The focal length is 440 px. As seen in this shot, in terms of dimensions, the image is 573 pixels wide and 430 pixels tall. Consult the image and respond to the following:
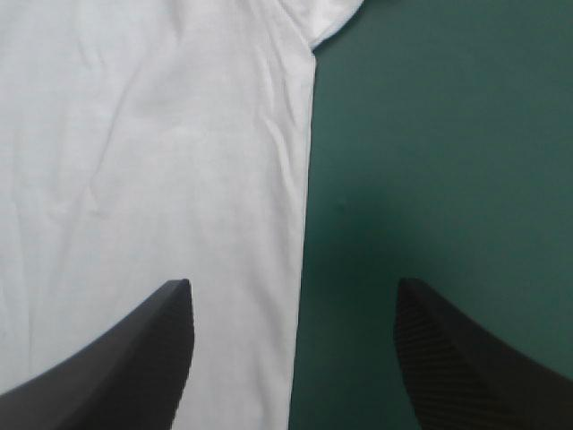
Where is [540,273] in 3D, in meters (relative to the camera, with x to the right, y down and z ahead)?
(0.111, 0.035, 0.194)

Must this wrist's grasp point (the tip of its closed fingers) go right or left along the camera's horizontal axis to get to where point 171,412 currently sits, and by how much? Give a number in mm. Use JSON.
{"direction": "left", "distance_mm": 28}

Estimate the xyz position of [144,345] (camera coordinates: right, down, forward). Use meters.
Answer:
(-0.028, 0.030, 0.088)

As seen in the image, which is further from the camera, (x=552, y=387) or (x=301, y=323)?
(x=301, y=323)

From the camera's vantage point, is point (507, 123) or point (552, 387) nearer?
point (552, 387)

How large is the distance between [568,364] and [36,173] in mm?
272

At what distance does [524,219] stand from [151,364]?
0.559ft

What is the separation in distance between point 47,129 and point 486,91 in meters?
0.222

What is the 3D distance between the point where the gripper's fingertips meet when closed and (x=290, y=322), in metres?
0.095

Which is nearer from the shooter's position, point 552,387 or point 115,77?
point 552,387

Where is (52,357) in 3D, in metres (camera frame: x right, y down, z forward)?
(-0.122, 0.085, 0.233)

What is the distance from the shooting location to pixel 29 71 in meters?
0.242

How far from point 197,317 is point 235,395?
0.041 metres

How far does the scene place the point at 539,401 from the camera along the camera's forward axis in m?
0.066

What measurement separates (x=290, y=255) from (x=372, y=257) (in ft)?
0.127

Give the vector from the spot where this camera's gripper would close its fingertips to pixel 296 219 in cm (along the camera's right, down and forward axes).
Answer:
(0.4, -2.0, 9.1)

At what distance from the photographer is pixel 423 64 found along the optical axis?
8.14 inches

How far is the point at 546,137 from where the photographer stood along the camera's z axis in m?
0.196

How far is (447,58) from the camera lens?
20.5 cm

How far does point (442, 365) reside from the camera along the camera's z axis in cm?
9.0

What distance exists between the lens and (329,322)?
209 millimetres

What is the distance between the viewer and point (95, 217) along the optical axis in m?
0.232

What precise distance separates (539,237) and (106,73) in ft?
0.735

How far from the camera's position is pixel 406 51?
20.8 centimetres

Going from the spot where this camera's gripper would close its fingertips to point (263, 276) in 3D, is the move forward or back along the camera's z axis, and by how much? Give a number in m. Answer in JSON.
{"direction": "forward", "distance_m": 0.093}
